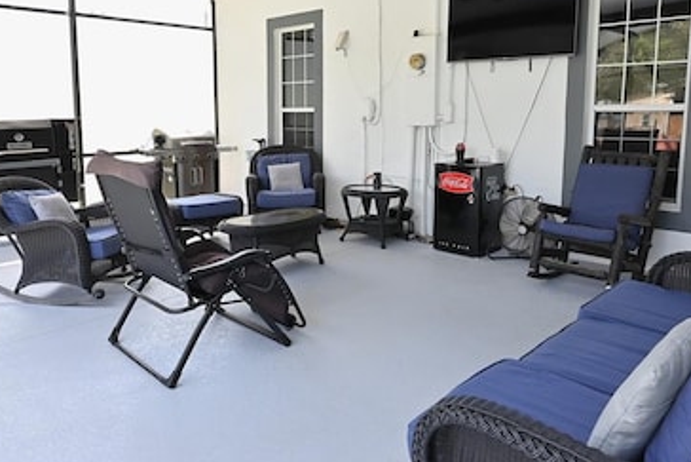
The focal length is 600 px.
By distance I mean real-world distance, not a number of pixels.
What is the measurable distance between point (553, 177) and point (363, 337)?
252cm

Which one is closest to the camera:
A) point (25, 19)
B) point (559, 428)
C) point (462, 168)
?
point (559, 428)

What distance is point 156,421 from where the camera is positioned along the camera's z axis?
262 cm

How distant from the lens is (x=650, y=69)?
4.56 m

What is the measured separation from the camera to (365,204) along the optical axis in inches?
240

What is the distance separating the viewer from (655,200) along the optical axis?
4.31m

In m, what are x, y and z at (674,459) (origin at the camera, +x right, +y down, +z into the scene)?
(0.68, 0.47, 1.35)

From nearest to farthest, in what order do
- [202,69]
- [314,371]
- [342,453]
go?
[342,453] < [314,371] < [202,69]

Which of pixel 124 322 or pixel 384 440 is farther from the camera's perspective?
pixel 124 322

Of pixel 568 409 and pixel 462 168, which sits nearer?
pixel 568 409

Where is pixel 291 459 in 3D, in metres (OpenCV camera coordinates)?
(-0.21, 0.87, 2.38)

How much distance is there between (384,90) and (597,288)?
283cm

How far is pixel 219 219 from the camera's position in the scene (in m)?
5.52

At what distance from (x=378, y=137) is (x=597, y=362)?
14.6ft

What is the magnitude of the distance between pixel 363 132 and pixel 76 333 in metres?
3.78

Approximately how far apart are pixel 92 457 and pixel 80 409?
0.41 meters

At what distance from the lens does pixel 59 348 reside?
132 inches

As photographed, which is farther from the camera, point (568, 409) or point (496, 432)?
point (568, 409)

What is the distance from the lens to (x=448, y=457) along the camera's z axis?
5.51 ft

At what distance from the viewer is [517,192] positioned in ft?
17.7

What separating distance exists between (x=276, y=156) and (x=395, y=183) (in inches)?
51.5

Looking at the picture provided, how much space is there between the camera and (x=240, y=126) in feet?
25.2

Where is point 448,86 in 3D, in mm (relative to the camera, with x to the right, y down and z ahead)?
(964, -1368, 5659)
